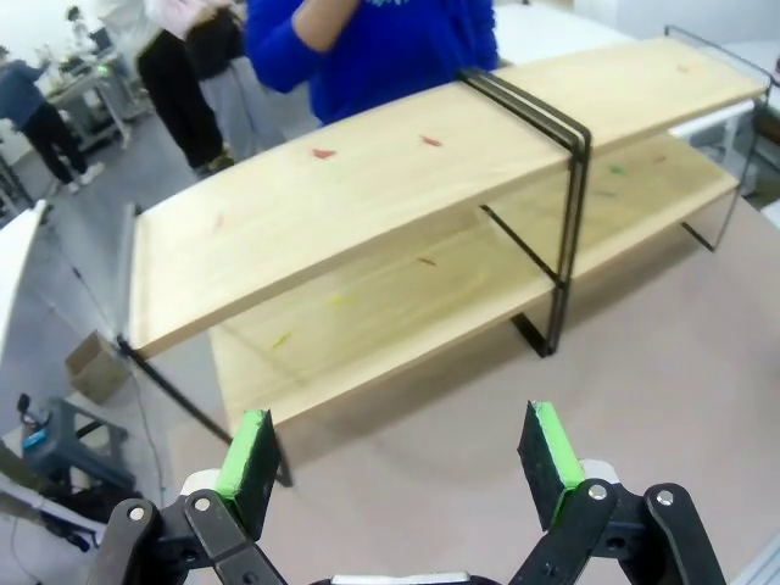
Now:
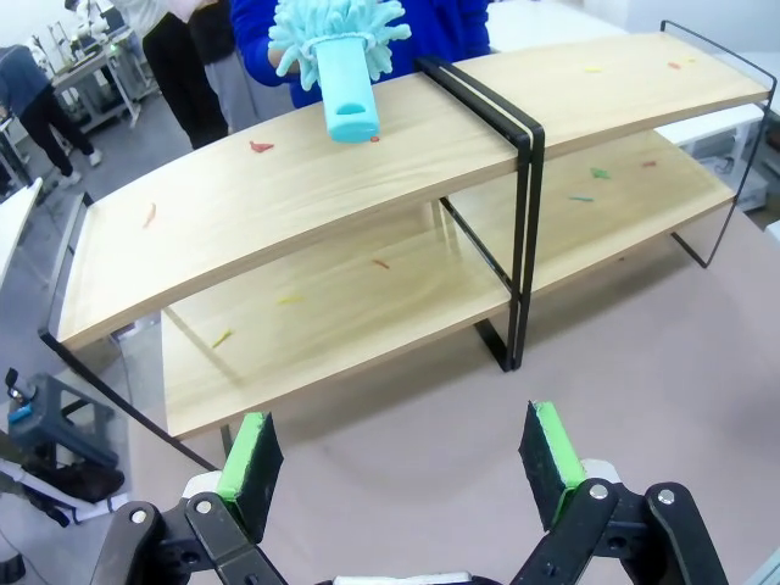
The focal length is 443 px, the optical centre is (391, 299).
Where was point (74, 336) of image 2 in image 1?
[152, 343]
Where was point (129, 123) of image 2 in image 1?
[121, 144]
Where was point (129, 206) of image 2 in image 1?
[189, 213]
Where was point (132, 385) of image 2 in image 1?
[143, 403]
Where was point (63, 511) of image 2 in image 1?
[83, 535]
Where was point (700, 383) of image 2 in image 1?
[719, 357]
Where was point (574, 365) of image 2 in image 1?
[605, 348]
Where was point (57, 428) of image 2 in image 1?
[73, 451]
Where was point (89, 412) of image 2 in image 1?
[103, 434]
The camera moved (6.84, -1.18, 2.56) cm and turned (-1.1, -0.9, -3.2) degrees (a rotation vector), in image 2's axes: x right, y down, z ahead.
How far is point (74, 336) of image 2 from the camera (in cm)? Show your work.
Match in image 1: (152, 343)
Lens distortion: too large to triangulate
Depth ≈ 28.1 cm
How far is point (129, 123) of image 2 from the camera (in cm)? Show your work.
Match in image 1: (121, 144)
Lens distortion: too large to triangulate
Depth ≈ 343.8 cm
